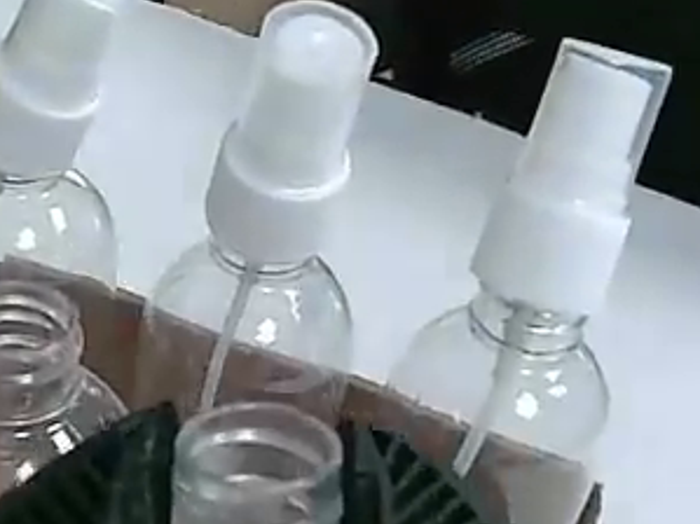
less depth (point (420, 272) vs point (22, 61)) ... point (22, 61)
less depth (point (118, 17) vs point (448, 239)) ... point (118, 17)
camera range to point (563, 326) (cm) ... 18.6
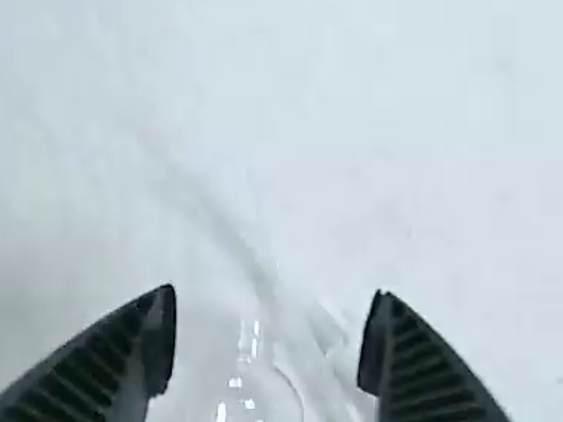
camera range to point (222, 255) (cm) ... 25.7
